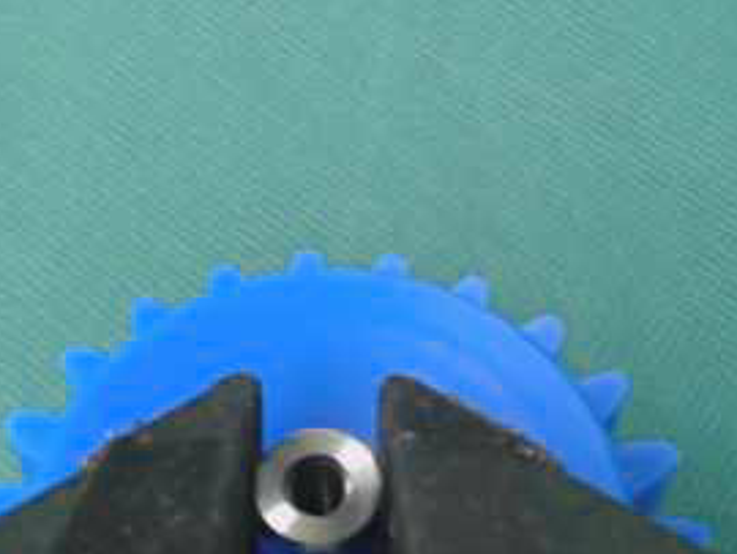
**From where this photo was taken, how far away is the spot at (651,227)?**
roughly 9.4 inches

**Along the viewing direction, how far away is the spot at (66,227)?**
roughly 9.4 inches

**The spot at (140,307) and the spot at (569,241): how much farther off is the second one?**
roughly 1.8 inches

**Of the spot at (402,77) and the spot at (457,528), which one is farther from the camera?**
the spot at (402,77)

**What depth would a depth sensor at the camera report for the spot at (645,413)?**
roughly 8.9 inches

